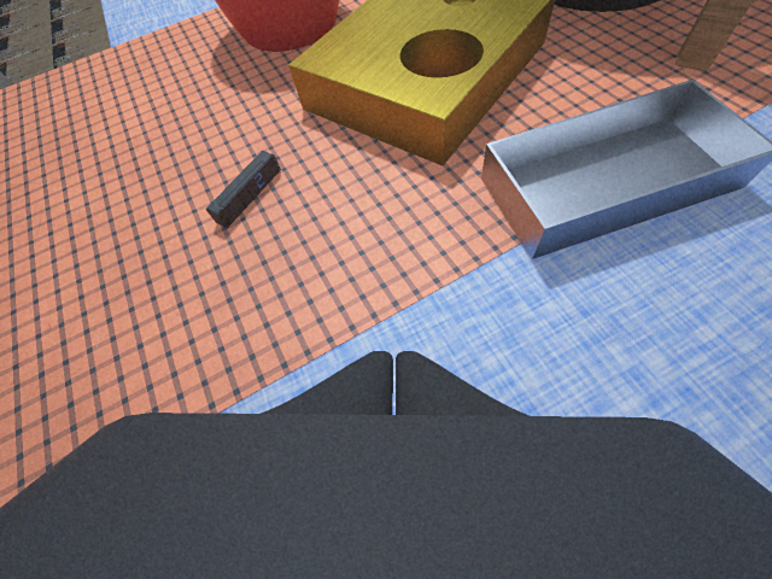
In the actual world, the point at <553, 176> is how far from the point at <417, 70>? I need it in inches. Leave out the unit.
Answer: 5
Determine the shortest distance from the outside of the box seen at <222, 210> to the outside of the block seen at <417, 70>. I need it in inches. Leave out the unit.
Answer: 2
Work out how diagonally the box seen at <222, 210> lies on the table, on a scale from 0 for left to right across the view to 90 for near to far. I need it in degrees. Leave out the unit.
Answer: 60
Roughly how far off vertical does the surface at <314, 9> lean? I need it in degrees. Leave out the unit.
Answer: 15
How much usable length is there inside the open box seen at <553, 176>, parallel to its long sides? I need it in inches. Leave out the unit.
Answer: 5
